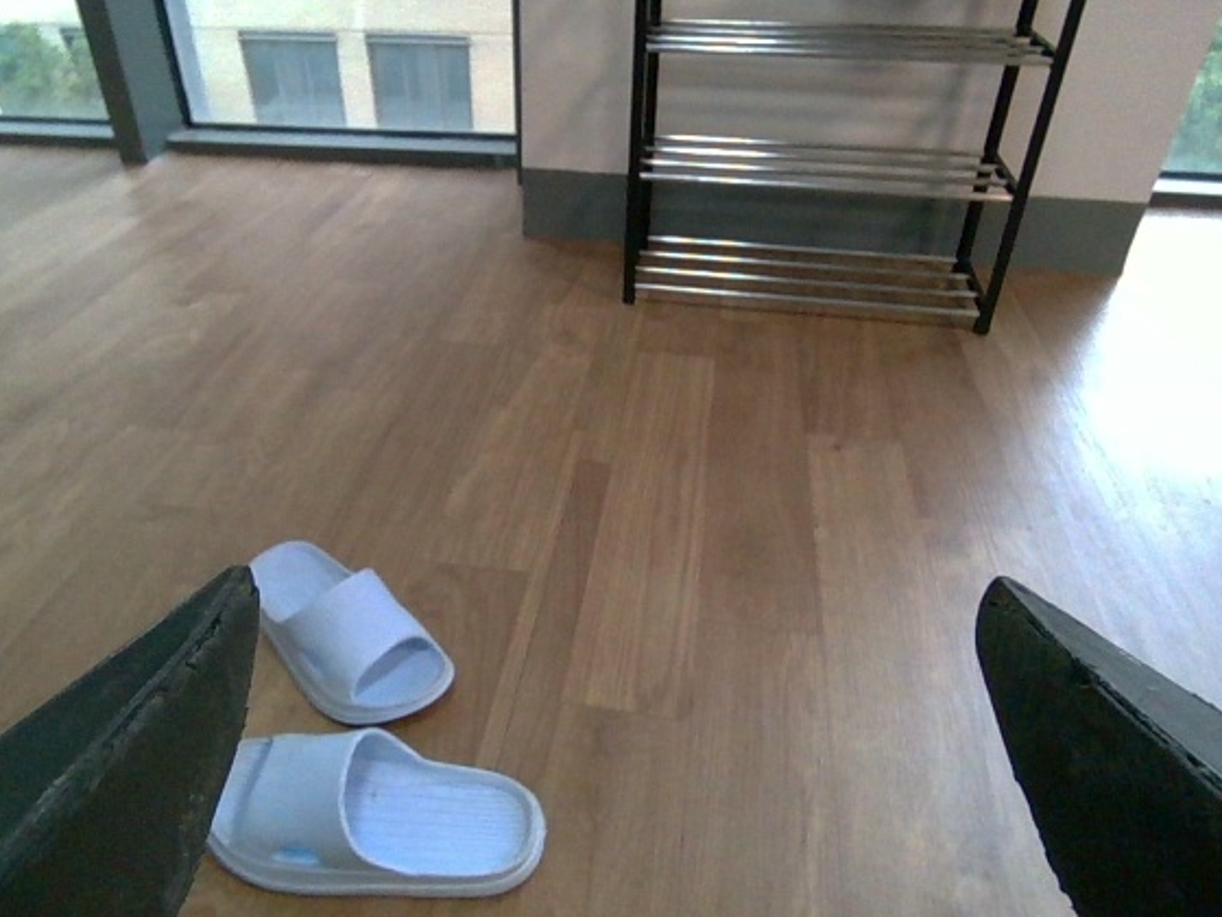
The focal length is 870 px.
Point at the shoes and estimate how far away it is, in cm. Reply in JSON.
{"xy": [354, 629], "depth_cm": 67.7}
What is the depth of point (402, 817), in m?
0.59
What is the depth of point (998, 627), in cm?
9.4
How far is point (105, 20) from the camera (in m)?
1.73
